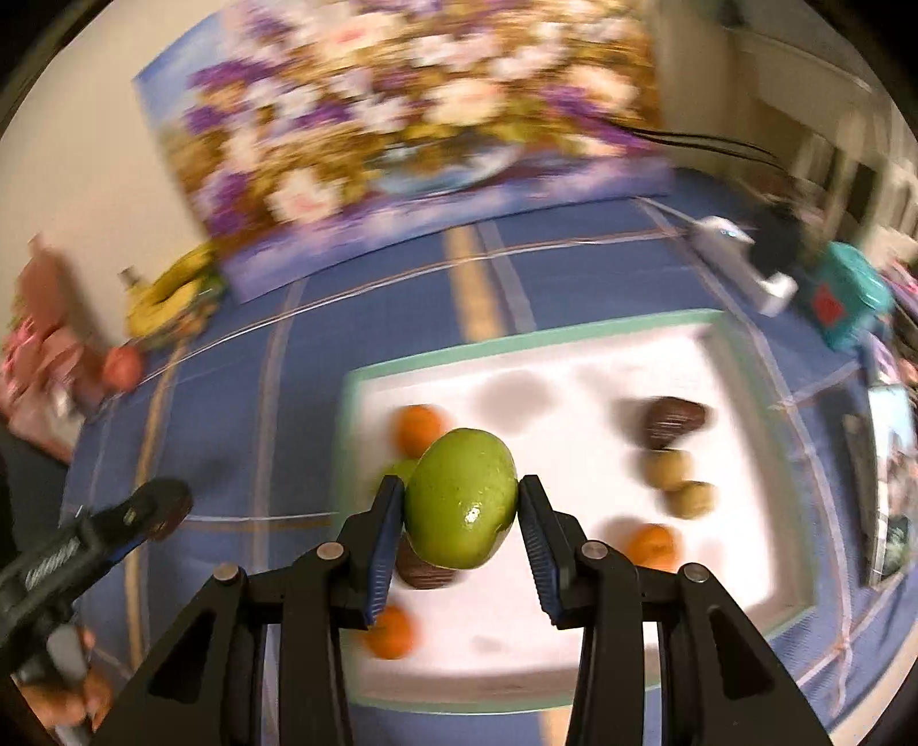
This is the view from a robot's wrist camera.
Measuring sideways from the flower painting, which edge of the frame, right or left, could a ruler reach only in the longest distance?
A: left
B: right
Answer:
B
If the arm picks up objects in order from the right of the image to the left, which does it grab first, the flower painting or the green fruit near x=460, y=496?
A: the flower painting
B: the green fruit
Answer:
B
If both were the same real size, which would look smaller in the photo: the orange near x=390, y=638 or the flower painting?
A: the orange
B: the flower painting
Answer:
B
